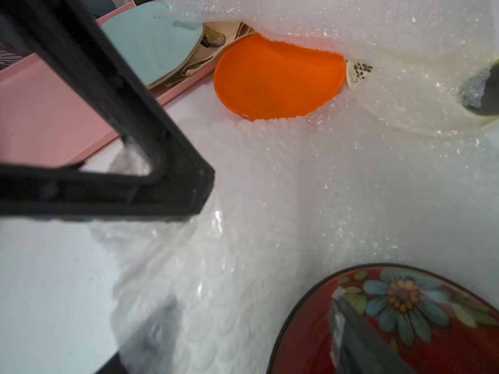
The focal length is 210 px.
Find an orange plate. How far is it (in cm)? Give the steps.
Location: (275, 79)
Opposite edges: (216, 67), (333, 96)
Size in pixels = sqrt((333 - 216)^2 + (96 - 67)^2) = 121 px
Physical size: about 14.7 cm
Distance from the camera = focal length * physical size / size in pixels = 210 * 14.7 / 121 = 25.5 cm
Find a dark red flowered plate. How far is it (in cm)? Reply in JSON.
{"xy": [448, 333], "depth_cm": 12.2}
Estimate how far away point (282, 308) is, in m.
0.156
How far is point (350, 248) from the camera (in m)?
0.168
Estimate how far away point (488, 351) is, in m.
0.114
